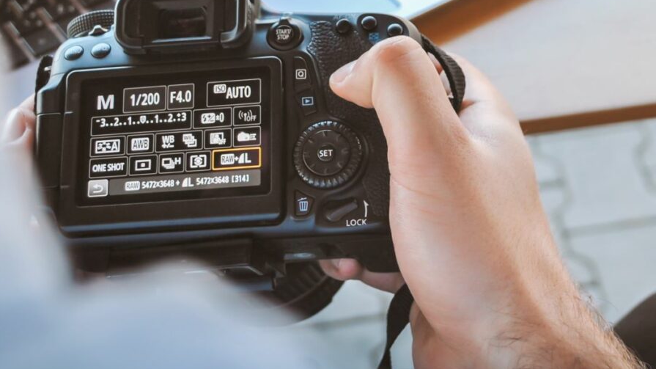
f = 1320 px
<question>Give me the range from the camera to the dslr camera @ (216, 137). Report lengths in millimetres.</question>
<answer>508 mm.</answer>
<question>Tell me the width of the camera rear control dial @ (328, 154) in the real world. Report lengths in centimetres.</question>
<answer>2.5 cm</answer>
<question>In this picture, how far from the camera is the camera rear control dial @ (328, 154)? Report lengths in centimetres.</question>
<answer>I'd say 50.5 cm.</answer>
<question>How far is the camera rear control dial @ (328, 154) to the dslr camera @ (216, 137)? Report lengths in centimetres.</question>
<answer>Straight line: 4.3 cm.</answer>
